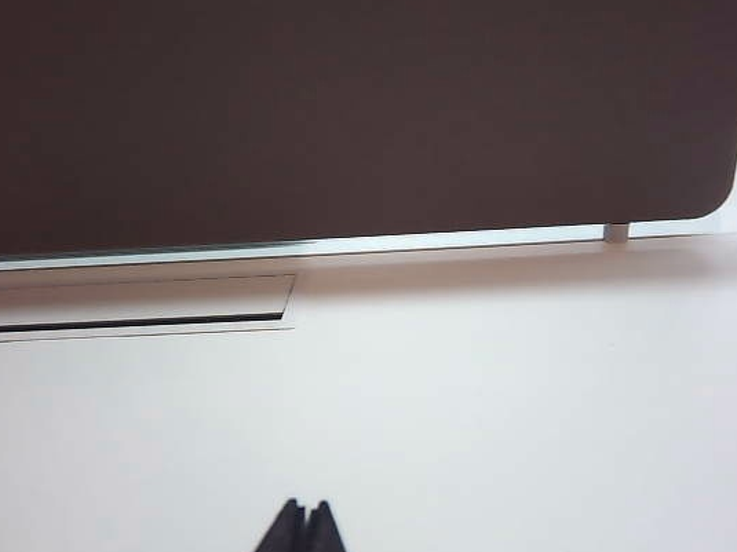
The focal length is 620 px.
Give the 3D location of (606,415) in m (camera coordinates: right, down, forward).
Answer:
(0.150, 0.088, 0.394)

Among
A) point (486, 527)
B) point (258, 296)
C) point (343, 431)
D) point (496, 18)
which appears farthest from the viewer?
point (258, 296)

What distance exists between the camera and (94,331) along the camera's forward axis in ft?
1.76

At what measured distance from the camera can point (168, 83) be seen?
56.8 cm

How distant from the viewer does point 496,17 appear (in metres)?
0.54

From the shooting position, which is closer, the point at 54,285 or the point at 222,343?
the point at 222,343

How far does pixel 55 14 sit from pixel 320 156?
253 mm

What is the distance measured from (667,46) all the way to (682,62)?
21 millimetres

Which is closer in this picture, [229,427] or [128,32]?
[229,427]

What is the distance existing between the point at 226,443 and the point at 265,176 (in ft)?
0.98

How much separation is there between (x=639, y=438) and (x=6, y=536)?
1.171 feet

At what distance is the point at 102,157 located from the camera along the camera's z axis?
0.61 m

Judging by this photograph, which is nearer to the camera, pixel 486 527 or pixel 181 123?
pixel 486 527

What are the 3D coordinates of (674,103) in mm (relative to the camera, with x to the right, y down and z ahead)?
(275, -155, 569)

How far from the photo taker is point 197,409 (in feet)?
1.39

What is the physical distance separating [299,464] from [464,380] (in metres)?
0.13

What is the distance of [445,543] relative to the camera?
0.31m

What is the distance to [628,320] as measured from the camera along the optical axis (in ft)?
1.65

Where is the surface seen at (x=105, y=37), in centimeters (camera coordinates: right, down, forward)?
(-22.8, -20.7, 54.9)

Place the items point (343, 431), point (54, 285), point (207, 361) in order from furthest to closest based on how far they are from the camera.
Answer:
point (54, 285) → point (207, 361) → point (343, 431)

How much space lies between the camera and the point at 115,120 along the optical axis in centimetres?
58.6

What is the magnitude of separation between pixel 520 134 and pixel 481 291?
0.15m

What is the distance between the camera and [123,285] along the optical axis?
2.048ft
